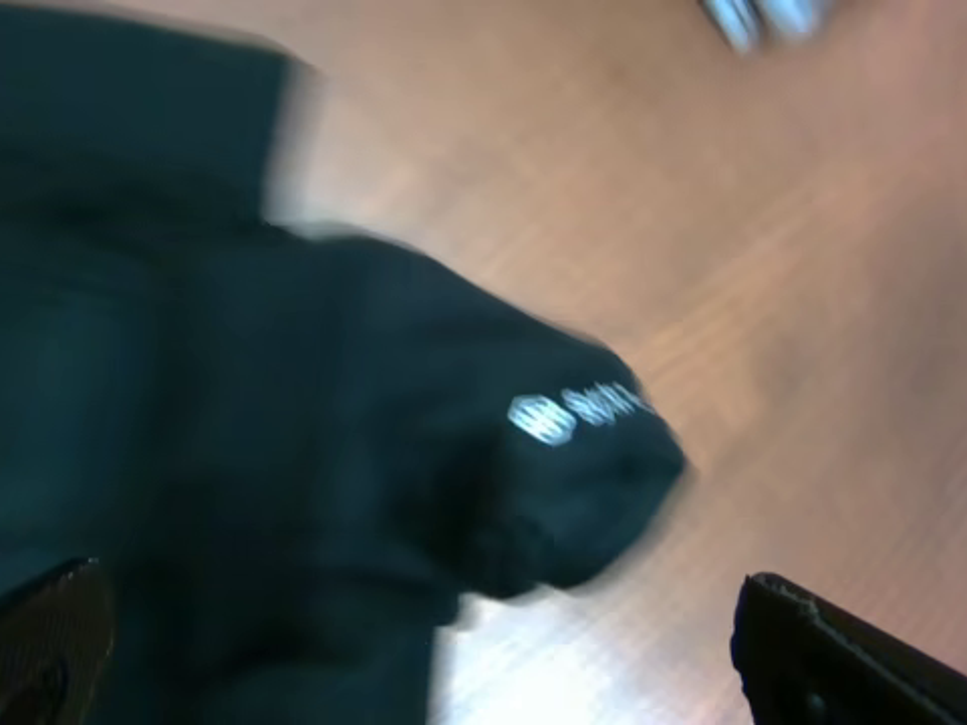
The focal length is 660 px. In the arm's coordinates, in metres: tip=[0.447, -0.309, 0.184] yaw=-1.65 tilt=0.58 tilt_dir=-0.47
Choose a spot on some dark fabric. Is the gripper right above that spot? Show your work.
Dark fabric: pixel (135, 383)
Where the gripper would land: (321, 478)
Gap right in the picture ≈ -0.072 m
Gap up in the picture ≈ 0.037 m
Picture right, in the arm's axes = (cos(yaw), sin(yaw)) = (cos(-1.65), sin(-1.65)) = (-0.079, -0.997)
Picture up, in the arm's axes = (-sin(yaw), cos(yaw)) = (0.997, -0.079)
Move = gap right × picture right + gap up × picture up = -0.072 × (-0.079, -0.997) + 0.037 × (0.997, -0.079) = (0.043, 0.069) m
Target = tip + move = (0.447, -0.309) + (0.043, 0.069) = (0.490, -0.240) m
Length of the move = √(0.043² + 0.069²) = 0.081 m
Lined up (within 0.02 m)? 0.081 ≥ 0.02, so no
